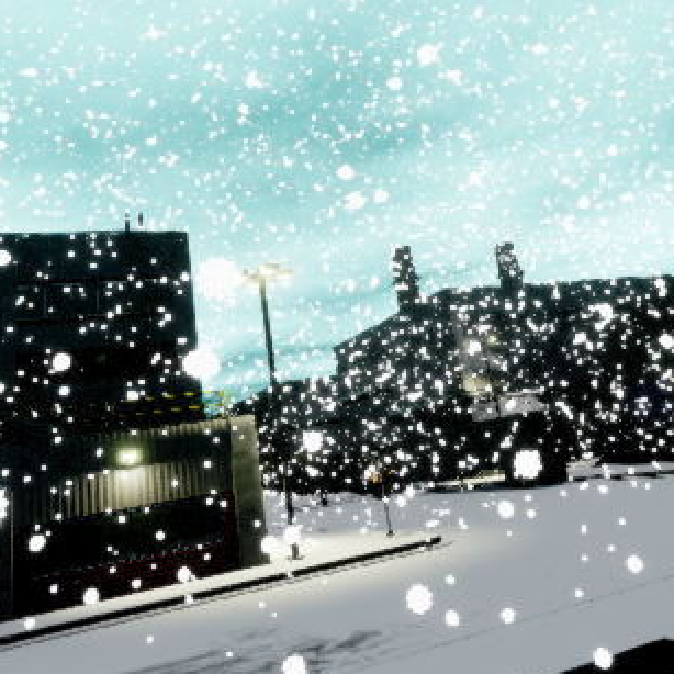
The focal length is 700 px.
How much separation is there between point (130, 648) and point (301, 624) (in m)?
3.86

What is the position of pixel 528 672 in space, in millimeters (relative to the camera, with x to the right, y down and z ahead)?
(2364, 4016, 9870)

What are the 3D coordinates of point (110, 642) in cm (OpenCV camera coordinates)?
(-531, 683, 1820)

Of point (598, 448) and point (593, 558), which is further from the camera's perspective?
point (598, 448)

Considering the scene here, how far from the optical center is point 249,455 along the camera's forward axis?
26423 mm

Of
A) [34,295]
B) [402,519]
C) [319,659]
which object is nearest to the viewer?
[319,659]

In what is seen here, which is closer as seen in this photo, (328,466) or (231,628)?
(231,628)

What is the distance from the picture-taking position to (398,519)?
3744cm

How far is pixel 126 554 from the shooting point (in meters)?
24.6

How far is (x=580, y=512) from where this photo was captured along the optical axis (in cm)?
2767

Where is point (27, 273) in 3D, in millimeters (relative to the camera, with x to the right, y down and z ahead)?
(-14350, -3140, 32366)

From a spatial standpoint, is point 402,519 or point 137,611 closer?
point 137,611

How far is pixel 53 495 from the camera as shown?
24.0 m

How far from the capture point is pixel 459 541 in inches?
1003

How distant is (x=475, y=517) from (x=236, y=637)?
17933 millimetres

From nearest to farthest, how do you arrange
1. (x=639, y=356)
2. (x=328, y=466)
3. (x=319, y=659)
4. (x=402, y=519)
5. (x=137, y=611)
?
(x=319, y=659) → (x=137, y=611) → (x=402, y=519) → (x=639, y=356) → (x=328, y=466)

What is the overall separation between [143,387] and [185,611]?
572 inches

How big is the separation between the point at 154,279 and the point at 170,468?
11429 mm

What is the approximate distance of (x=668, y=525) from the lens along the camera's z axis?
69.9 ft

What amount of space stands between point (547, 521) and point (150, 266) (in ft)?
68.5

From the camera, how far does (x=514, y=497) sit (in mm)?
38721

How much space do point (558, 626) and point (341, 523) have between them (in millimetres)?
29454

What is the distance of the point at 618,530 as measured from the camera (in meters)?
22.0
